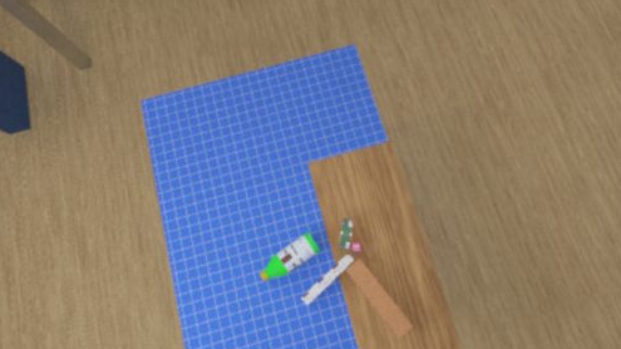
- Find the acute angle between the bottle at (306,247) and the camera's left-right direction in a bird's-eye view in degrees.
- ~34 deg.
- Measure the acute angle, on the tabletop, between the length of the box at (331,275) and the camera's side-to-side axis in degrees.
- ~42 deg.
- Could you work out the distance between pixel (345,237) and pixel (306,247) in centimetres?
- ~11.1 cm.
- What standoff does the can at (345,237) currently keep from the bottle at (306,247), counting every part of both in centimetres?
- ~5.2 cm.
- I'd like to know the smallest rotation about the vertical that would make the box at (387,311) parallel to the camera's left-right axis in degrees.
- ~53 deg.
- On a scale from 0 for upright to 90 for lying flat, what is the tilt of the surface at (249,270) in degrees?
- ~90 deg.
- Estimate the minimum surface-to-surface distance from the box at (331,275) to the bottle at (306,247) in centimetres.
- ~5.9 cm.
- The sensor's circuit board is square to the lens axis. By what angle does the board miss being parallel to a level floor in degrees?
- ~15 deg.
